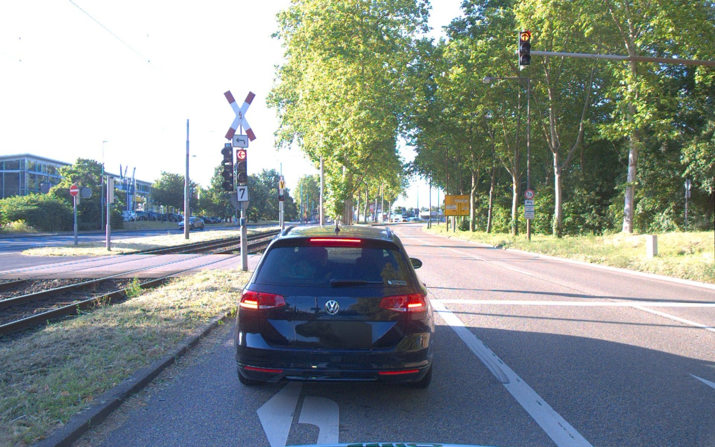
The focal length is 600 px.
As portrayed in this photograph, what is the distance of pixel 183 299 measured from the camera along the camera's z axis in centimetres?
1047

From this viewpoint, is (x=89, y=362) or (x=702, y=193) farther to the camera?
(x=702, y=193)

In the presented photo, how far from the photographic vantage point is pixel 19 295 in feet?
43.2

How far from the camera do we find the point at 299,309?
4.67 meters

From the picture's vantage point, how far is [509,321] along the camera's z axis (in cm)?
945

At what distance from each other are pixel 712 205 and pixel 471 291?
2896 centimetres

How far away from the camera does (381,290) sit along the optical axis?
15.8ft

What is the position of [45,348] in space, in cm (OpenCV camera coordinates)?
(-358, 138, 677)

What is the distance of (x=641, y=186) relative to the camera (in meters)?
36.1

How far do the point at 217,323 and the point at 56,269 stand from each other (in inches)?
518

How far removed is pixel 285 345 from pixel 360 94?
3214 centimetres

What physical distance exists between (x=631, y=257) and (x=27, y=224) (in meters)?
55.7

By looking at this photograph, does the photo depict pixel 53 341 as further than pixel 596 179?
No

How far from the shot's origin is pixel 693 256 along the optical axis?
20362 millimetres

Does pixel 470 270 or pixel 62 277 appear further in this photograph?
pixel 470 270

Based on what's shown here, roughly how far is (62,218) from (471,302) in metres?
62.4

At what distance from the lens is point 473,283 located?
603 inches

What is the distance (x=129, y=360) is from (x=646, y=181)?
35.3 metres

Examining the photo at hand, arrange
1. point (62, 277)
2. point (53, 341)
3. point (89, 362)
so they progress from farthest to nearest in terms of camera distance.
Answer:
point (62, 277)
point (53, 341)
point (89, 362)

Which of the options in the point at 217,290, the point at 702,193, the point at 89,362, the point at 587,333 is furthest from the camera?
the point at 702,193

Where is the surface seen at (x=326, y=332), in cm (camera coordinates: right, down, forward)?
(-29, 85, 478)

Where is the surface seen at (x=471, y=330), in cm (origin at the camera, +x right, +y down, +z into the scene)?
(155, 152, 863)

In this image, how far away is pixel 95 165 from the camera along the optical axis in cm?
7221
